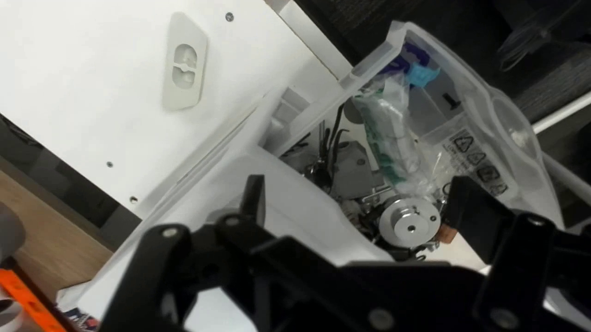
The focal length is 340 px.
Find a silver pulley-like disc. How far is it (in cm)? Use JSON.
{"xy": [410, 222], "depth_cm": 23.9}
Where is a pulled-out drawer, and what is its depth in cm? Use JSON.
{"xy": [490, 110], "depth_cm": 17.6}
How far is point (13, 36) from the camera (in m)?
0.338
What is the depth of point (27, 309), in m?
0.631
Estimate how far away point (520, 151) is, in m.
0.184
